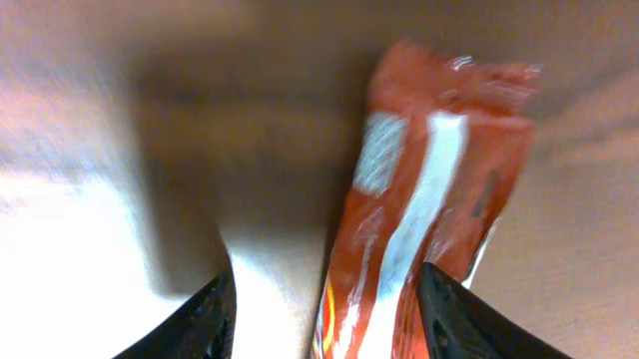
* **lateral correction for the packet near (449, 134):** right
* **TCP to the packet along tool axis (inches):** 1
